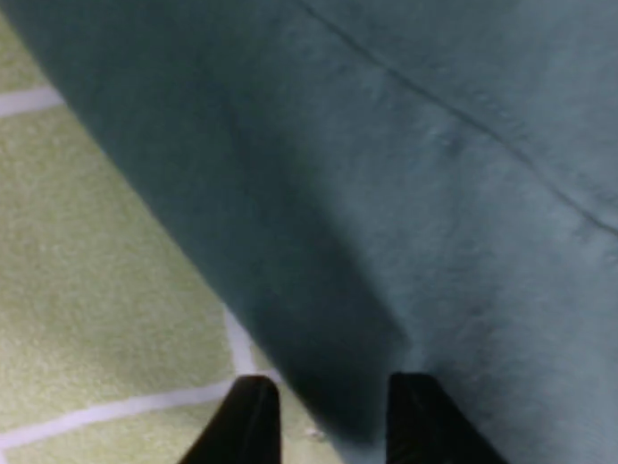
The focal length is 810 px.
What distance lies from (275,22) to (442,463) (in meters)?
0.06

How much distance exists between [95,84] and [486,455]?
0.07 metres

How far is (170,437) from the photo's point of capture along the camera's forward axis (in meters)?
0.13

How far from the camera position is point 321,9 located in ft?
0.34

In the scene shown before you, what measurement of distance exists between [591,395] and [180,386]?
0.207ft

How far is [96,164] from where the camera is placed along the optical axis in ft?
0.36

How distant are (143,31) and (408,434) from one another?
6.0 centimetres

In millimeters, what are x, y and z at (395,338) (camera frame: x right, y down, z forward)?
(13, 16, 120)

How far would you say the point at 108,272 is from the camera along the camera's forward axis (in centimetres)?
11.5

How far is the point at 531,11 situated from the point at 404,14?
0.058 ft

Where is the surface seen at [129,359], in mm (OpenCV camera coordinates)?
(-27, 19, 120)

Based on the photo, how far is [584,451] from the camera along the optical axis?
0.423 feet

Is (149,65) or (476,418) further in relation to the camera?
(476,418)

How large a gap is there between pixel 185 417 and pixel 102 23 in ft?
0.20

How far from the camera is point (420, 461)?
0.09 meters

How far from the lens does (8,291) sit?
0.376 feet

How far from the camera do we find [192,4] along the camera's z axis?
0.10m

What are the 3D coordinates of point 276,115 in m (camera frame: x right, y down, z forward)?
(-0.004, -0.015, 0.106)

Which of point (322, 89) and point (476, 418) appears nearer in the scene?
point (322, 89)

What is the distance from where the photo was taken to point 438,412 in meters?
0.10
